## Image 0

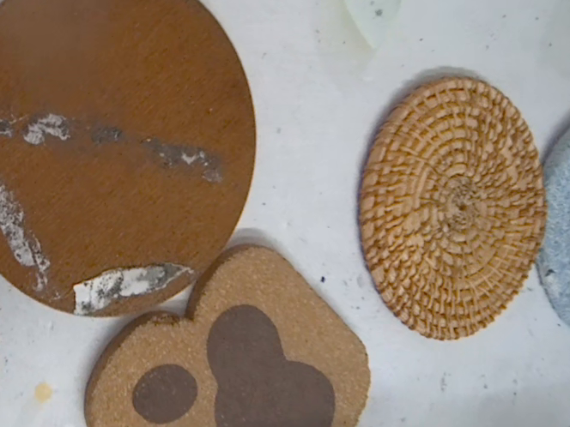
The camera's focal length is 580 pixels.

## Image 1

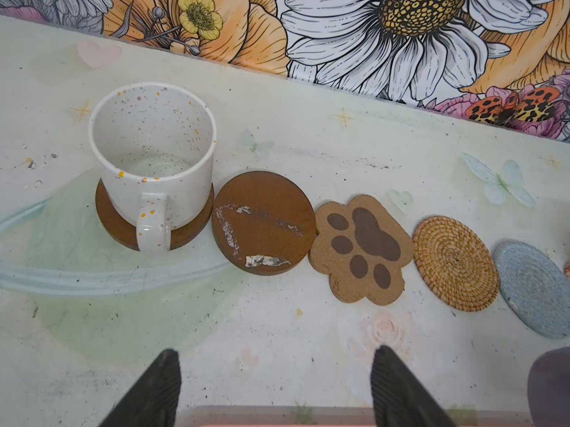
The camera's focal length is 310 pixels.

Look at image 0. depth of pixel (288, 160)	241 mm
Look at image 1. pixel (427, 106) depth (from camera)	534 mm
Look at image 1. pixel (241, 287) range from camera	298 mm
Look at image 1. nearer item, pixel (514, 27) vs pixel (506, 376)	pixel (506, 376)
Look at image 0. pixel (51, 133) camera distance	168 mm
